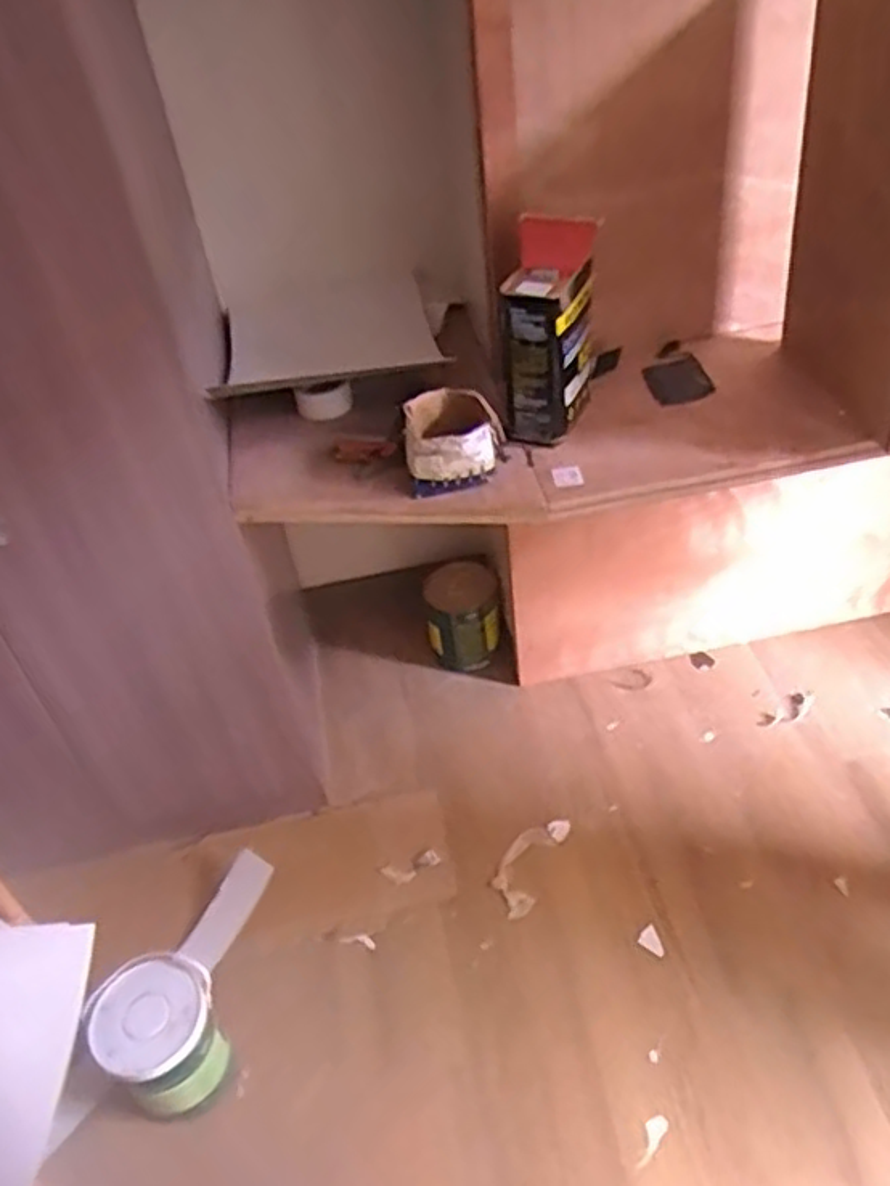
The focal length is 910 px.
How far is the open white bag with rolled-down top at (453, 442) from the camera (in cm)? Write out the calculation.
Edge pixels: (443, 387), (443, 494)
Physical span ≈ 15.6 cm
Span in pixels = 494 - 387 = 107 px
Distance from the camera = focal length * physical span / span in pixels = 910 * 15.6 / 107 = 132.7 cm
